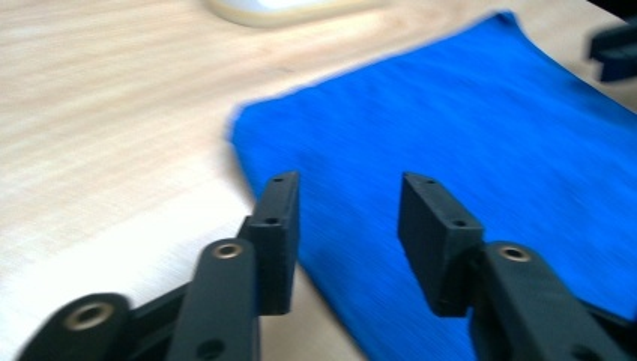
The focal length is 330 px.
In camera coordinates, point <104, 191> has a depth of 129 mm.
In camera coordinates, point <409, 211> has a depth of 93 mm.
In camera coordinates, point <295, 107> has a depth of 181 mm.
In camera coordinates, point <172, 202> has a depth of 133 mm.
